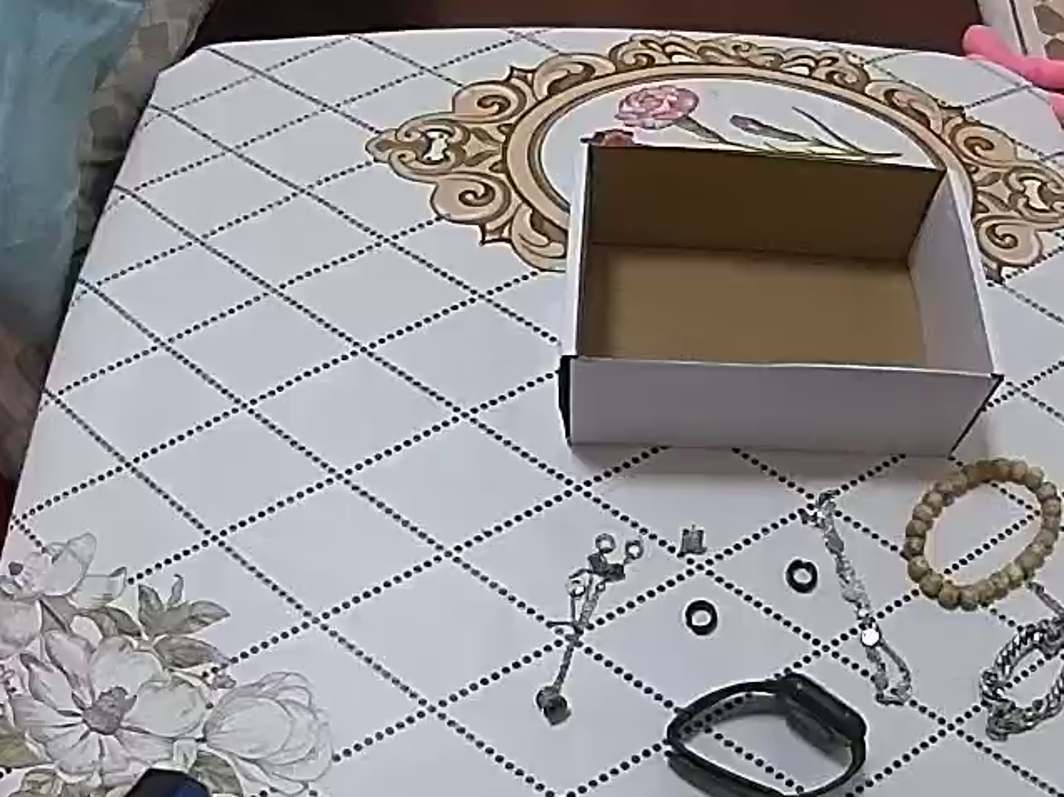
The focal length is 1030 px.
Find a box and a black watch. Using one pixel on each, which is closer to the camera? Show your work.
Box: at (751, 299), depth ≈ 49.1 cm
Black watch: at (806, 704), depth ≈ 39.3 cm
Depths: 39.3 < 49.1
Closer: black watch
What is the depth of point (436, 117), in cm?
54.3
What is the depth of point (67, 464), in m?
0.432
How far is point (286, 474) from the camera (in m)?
0.438
